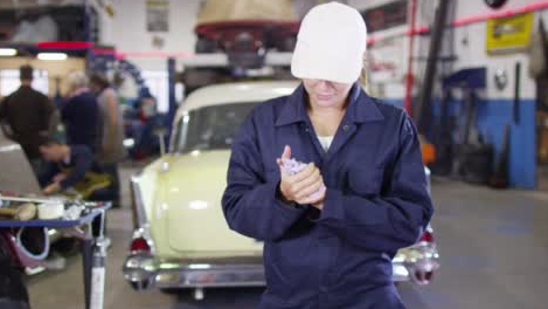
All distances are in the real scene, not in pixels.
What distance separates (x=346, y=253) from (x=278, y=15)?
25.5 ft

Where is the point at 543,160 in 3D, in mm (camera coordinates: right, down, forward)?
(4466, 107, 10496)

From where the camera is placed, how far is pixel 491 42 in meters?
11.7

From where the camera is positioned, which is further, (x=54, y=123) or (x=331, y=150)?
(x=54, y=123)

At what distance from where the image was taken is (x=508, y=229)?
7.51 m

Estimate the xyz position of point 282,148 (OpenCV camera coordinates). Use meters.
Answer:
(0.02, -0.02, 1.83)

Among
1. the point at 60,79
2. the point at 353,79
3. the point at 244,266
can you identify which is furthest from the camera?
the point at 60,79

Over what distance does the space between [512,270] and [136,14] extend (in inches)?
636

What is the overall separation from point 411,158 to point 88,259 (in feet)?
6.73

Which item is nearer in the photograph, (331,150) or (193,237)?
(331,150)

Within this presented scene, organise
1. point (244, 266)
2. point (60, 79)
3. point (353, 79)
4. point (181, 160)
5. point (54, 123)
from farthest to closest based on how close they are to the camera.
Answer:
1. point (60, 79)
2. point (54, 123)
3. point (181, 160)
4. point (244, 266)
5. point (353, 79)

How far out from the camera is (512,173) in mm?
11230

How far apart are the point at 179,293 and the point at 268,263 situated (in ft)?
11.2

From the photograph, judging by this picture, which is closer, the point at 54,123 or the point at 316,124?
the point at 316,124

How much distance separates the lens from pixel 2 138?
5.69 m

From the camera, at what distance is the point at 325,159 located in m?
1.81

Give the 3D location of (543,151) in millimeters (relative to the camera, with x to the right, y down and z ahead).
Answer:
(4456, -48, 10473)

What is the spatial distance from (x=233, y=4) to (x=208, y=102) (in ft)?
12.9

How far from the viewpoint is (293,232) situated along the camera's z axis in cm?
183

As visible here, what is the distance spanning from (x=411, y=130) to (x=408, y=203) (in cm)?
24

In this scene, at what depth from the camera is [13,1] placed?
18536 mm

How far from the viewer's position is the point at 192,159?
192 inches

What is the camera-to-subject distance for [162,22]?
1974 cm
